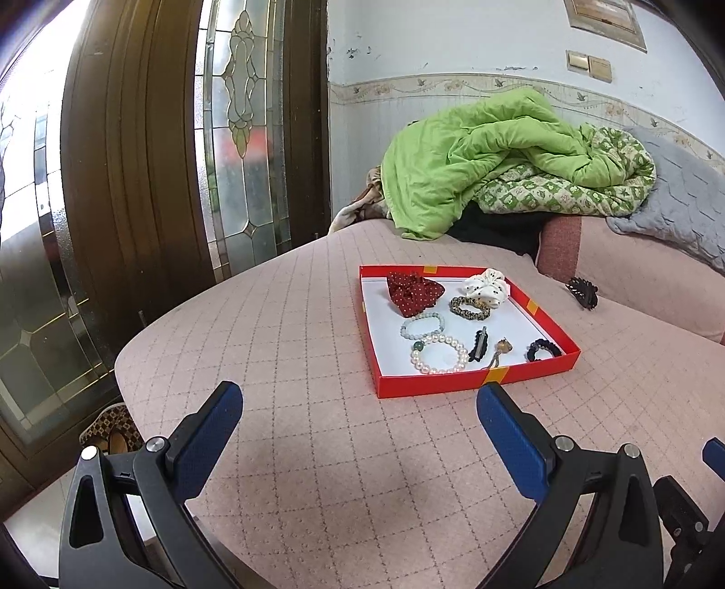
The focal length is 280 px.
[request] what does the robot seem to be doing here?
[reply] sorting accessories into a tray
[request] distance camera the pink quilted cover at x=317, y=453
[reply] approximately 20.6 cm
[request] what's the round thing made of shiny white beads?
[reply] a pearl-style bracelet
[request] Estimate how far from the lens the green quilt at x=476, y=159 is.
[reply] approximately 62.9 cm
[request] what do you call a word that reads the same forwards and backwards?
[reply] it's called a palindrome, like 'level'.
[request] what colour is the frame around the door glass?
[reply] dark brown
